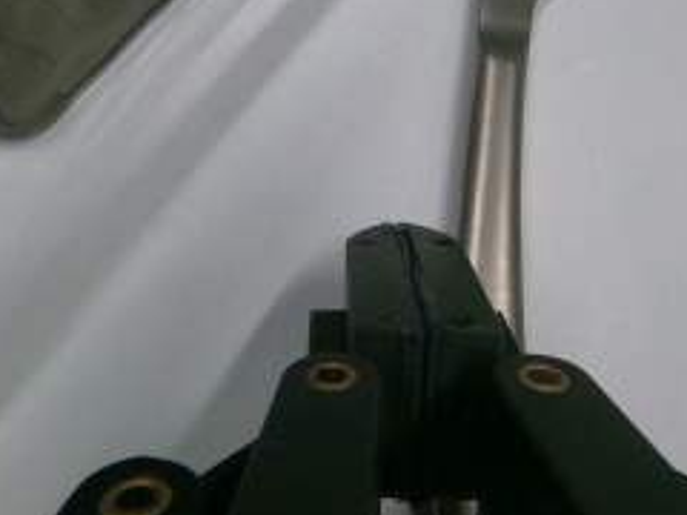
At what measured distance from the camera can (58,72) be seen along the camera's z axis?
0.392 ft

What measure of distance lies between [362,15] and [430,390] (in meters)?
0.095

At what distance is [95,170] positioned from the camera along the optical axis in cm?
12.3

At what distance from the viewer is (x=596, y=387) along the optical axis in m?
0.067

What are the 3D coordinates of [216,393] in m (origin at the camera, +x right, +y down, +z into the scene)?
(-0.022, 0.023, 0.108)

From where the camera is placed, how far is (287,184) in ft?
0.402

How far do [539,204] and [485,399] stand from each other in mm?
61

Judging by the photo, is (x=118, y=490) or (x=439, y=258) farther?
(x=439, y=258)

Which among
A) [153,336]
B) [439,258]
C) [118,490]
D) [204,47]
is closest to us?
[118,490]

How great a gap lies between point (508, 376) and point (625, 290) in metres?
0.058

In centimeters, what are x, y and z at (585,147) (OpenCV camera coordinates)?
(5.0, -2.3, 12.7)

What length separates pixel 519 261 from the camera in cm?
11.7

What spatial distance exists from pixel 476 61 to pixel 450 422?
0.087 m

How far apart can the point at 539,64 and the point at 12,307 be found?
4.60 inches

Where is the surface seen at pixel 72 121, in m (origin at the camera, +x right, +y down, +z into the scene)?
(-0.056, -0.028, 0.126)

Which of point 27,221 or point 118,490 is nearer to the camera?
point 118,490

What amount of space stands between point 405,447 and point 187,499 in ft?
0.099

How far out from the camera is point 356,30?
137mm

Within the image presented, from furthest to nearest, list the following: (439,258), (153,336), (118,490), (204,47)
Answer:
1. (204,47)
2. (153,336)
3. (439,258)
4. (118,490)

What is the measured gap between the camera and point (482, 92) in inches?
5.07

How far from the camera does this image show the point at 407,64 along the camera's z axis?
134mm

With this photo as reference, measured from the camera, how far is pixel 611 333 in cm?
11.3
